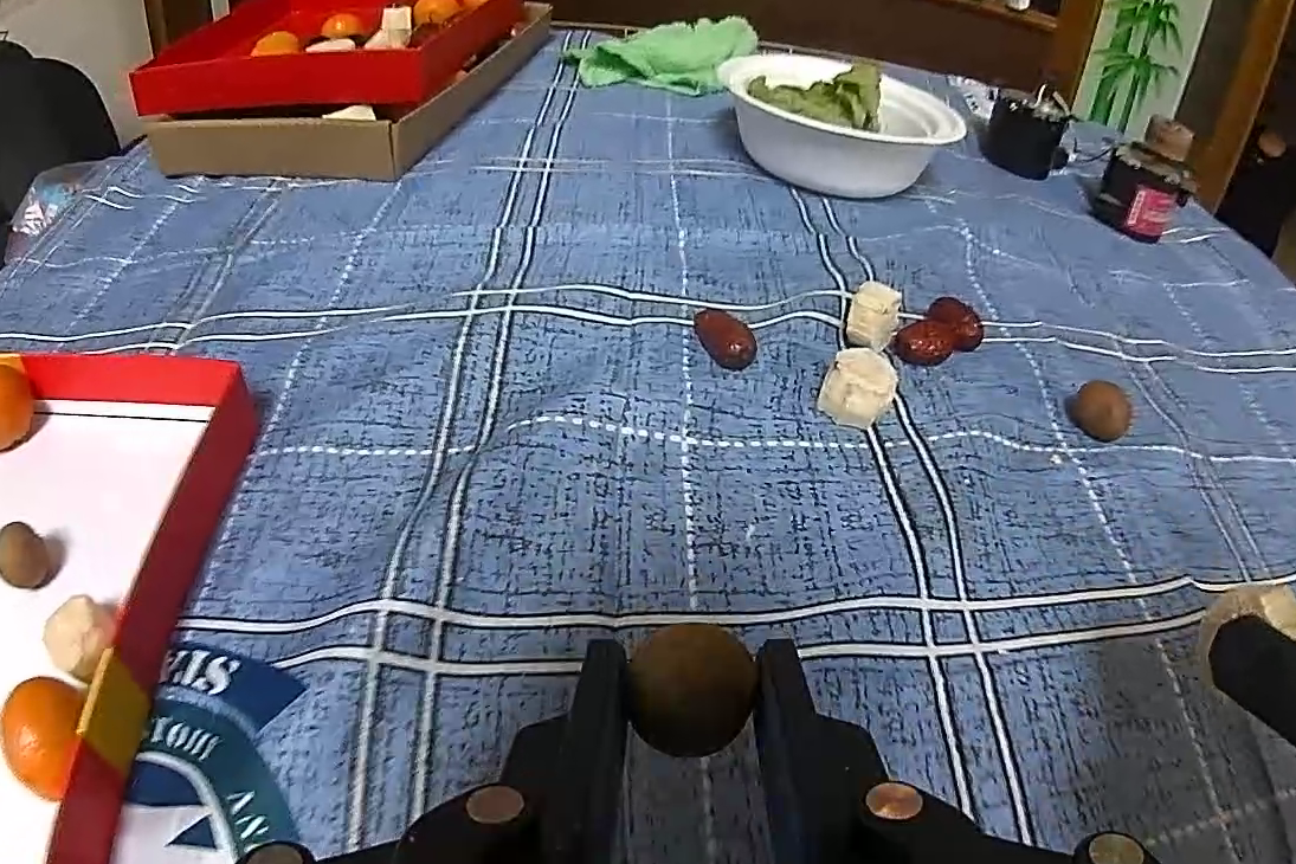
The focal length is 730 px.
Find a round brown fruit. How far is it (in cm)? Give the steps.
Position in the image: (694, 690)
Endpoints: (693, 624), (693, 758)
Apparent size = 758 - 624 = 134 px
Real size ≈ 2.2 cm
Distance from the camera = focal length × real size / apparent size = 730 × 2.2 / 134 = 12.0 cm
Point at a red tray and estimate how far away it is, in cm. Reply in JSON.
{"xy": [180, 530], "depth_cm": 18.3}
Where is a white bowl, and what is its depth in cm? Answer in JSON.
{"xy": [842, 146], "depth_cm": 35.4}
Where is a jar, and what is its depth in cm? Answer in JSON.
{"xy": [1142, 193], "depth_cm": 40.5}
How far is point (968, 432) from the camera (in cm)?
26.2
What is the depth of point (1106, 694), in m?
0.190
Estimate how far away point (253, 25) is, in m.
0.459
